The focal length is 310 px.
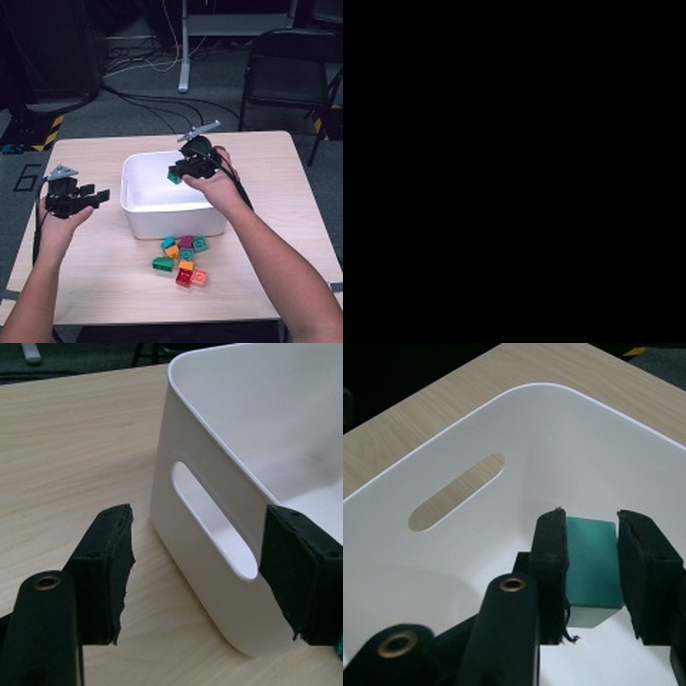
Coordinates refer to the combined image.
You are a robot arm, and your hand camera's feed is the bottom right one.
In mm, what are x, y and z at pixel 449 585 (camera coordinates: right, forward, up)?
(-55, 282, -61)

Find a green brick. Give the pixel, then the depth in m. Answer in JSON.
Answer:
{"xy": [591, 561], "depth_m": 0.096}

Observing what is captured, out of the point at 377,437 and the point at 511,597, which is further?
the point at 377,437

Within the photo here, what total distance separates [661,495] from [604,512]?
72mm

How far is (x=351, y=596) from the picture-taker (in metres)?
0.180

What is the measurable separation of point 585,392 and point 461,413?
0.562 feet

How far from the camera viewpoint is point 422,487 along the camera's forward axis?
21.0cm

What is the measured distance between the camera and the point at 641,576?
0.244 feet

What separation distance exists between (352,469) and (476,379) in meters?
0.209

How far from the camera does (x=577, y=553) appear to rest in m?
0.099

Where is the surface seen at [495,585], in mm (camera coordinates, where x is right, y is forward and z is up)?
(-4, 70, -16)

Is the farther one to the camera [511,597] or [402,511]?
[402,511]

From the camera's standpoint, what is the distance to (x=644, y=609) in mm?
74

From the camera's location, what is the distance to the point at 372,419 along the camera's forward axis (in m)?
0.464

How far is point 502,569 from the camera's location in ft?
0.977

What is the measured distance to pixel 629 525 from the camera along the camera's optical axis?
90 mm

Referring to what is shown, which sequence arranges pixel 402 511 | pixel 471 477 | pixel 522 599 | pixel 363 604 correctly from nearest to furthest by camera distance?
pixel 522 599, pixel 363 604, pixel 402 511, pixel 471 477

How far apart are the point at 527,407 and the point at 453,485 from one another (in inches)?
6.98
